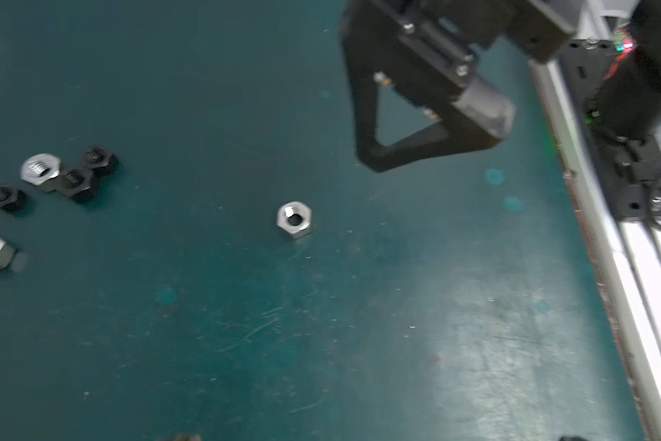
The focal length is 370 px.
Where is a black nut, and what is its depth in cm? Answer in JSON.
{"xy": [79, 182], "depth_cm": 27.9}
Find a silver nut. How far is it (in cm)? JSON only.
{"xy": [42, 166], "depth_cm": 27.5}
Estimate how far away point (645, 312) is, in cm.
30.3
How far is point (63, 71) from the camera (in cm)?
31.5
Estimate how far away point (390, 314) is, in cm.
27.5
